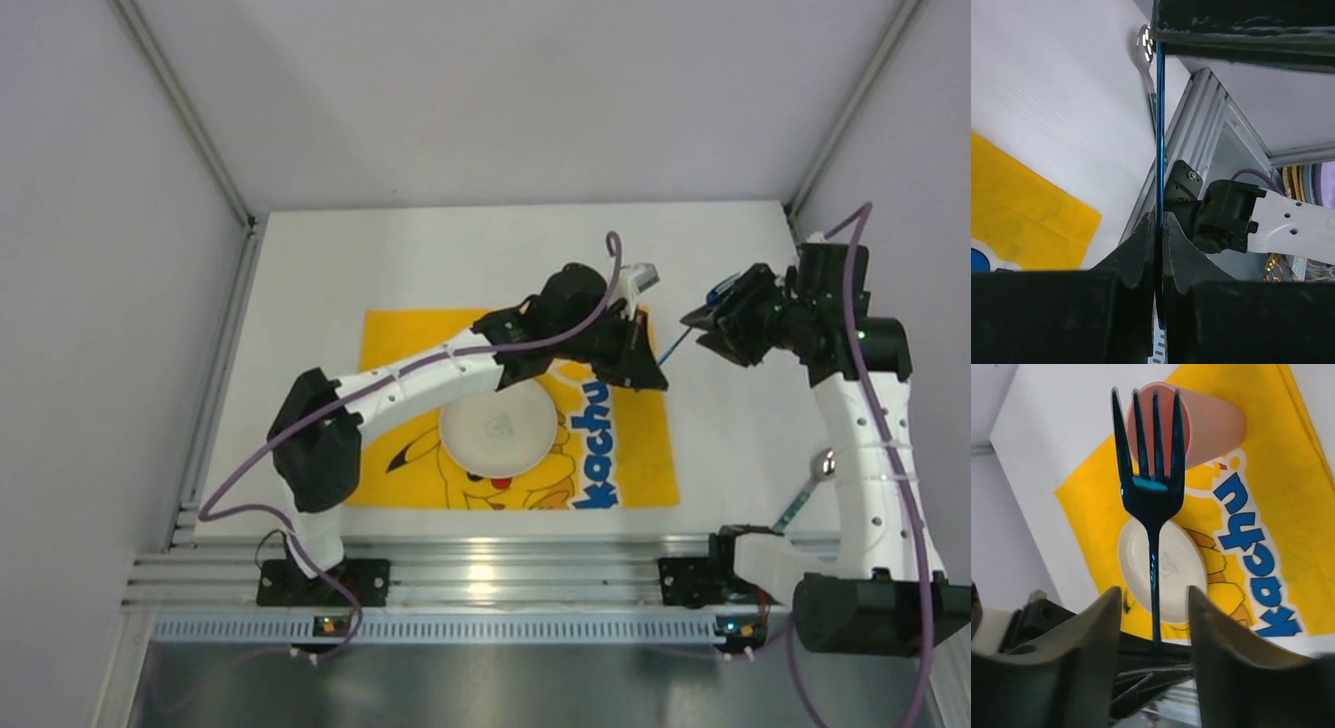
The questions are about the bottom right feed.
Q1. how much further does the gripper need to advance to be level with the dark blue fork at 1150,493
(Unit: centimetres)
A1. 3.2 centimetres

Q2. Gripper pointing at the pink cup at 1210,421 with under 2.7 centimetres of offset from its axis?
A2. No

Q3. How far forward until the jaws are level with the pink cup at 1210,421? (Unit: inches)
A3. 7.7 inches

